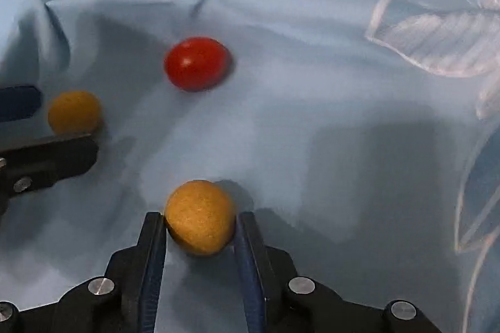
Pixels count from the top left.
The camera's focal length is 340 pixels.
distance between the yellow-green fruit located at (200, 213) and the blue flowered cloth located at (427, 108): 11 centimetres
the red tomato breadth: 3 centimetres
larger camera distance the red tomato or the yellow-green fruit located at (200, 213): the red tomato
